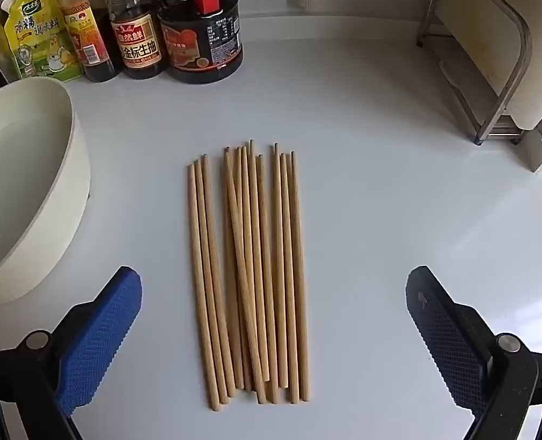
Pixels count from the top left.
Which is farther from the spot the photo was taken from, point (535, 301) or point (418, 82)?
(A) point (535, 301) (B) point (418, 82)
-> B
Which is farther from the spot the photo was taken from, point (152, 345) or point (155, 32)?
(A) point (155, 32) (B) point (152, 345)
-> A
Which is farther from the spot the photo was taken from, point (368, 187) or point (469, 283)?
(A) point (368, 187) (B) point (469, 283)
-> A
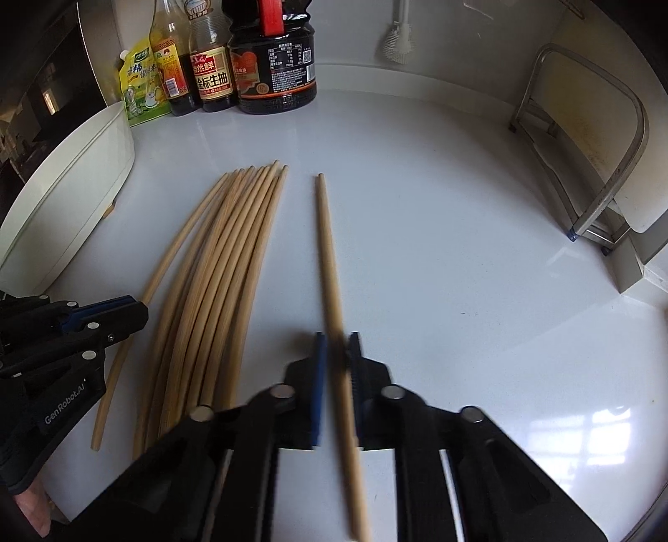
Which is farther from the spot the photo was taken from, point (232, 185) or point (269, 296)?
(A) point (269, 296) (B) point (232, 185)
-> B
Which is farther from the spot the photo was taken from, point (520, 187) or point (252, 204)?
(A) point (520, 187) (B) point (252, 204)
-> A
Which is farther from the spot the photo was taken from, point (163, 420) or point (545, 227)?
(A) point (163, 420) (B) point (545, 227)
-> B
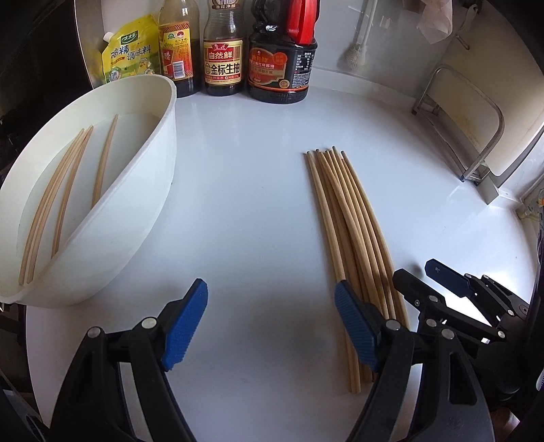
Which is farther from the spot the photo was taken from, point (305, 98) or point (351, 248)?
(A) point (351, 248) (B) point (305, 98)
-> B
Which is farther from the spot the photo was taken from, point (296, 178) or point (176, 247)?
(A) point (296, 178) (B) point (176, 247)
-> A
Which is farther from the spot the photo was taken from, point (386, 298) or point (434, 241)?
(A) point (434, 241) (B) point (386, 298)
-> A
